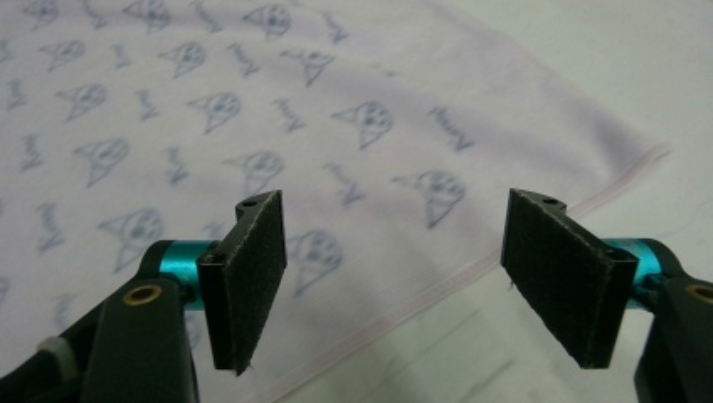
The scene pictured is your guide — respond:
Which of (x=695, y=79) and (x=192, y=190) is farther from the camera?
(x=695, y=79)

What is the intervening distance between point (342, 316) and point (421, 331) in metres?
0.03

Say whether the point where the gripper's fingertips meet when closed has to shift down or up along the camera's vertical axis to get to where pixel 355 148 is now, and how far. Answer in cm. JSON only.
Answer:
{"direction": "up", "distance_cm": 3.2}

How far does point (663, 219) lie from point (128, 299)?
196 millimetres

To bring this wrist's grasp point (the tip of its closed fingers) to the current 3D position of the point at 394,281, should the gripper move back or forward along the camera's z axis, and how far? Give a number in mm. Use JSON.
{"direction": "forward", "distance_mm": 31}

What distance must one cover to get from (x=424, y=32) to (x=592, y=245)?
0.19m

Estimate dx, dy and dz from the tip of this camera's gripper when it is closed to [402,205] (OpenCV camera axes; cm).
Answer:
(1.2, -0.4, 4.8)

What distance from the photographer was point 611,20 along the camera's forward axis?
0.23m

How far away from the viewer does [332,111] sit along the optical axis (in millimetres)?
191

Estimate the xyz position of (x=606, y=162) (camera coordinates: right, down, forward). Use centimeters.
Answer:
(11.9, -1.9, 17.2)

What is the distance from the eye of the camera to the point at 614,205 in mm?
161

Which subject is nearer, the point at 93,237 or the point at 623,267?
the point at 623,267

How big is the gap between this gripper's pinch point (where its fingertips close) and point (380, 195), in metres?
0.05

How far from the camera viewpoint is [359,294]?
0.462ft

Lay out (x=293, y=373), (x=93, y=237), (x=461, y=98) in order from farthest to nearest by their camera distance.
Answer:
(x=461, y=98) > (x=93, y=237) > (x=293, y=373)

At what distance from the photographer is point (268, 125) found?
188 millimetres

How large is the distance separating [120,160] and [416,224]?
148 mm

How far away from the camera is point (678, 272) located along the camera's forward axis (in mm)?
73

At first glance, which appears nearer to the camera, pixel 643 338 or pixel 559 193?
pixel 643 338

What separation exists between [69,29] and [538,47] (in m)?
0.30

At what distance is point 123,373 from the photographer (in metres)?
0.05

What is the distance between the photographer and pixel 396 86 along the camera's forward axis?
0.20 metres

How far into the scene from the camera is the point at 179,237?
0.16 m

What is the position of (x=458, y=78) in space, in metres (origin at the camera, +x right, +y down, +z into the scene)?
(0.056, -0.068, 0.201)

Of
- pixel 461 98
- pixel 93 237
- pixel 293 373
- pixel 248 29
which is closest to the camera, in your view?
pixel 293 373

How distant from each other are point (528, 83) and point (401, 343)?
155mm

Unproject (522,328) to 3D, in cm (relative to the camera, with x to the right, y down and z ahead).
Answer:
(6.1, 4.7, 13.4)
